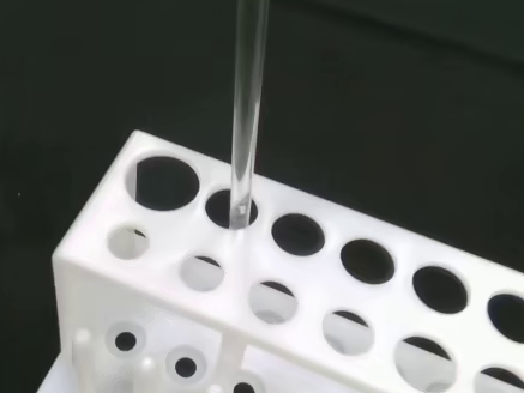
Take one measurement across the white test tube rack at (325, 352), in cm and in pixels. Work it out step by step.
Physical size ≈ 17.2 cm
Opposite edges: (54, 266), (503, 266)
Apparent size = 503 − 54 = 449 px
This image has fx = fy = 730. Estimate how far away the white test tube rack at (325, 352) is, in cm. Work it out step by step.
Depth = focal length × physical size ÷ apparent size = 730 × 17.2 ÷ 449 = 28.0 cm
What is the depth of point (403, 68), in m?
0.488
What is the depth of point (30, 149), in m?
0.412
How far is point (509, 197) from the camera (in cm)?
42.2
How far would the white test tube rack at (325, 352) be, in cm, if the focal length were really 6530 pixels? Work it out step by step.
Depth = focal length × physical size ÷ apparent size = 6530 × 17.2 ÷ 449 = 250.1 cm
